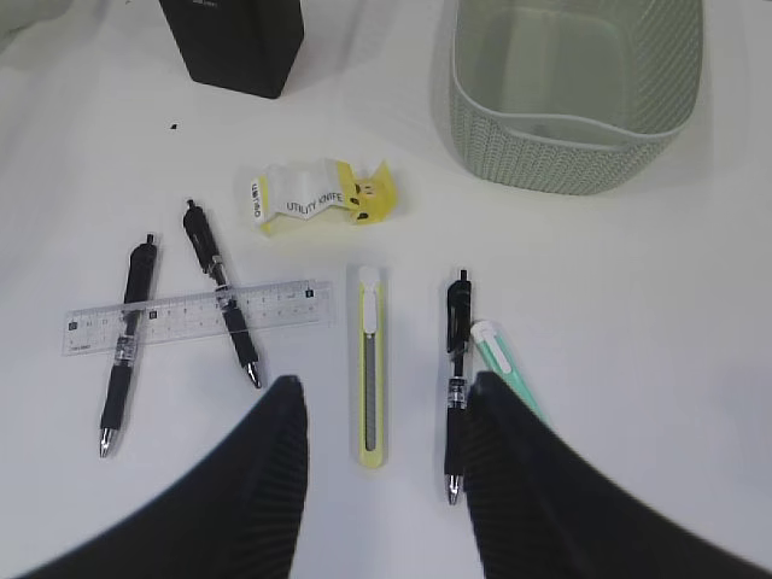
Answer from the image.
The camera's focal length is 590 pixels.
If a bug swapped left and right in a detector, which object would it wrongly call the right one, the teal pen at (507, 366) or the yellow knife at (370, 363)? the yellow knife
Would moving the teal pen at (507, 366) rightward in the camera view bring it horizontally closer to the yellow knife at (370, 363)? no
